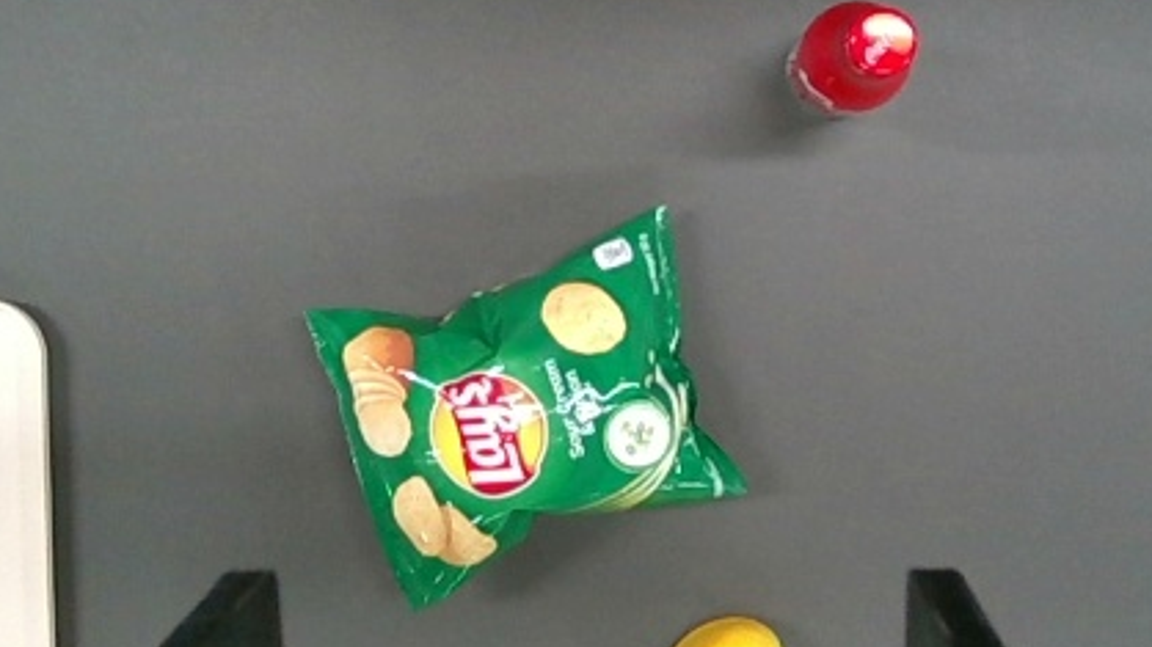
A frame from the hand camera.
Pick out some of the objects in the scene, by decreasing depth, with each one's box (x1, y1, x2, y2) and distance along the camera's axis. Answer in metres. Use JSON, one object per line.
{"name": "green chip bag", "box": [309, 206, 747, 608], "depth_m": 0.534}
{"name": "red bottle", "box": [785, 0, 918, 116], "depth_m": 0.479}

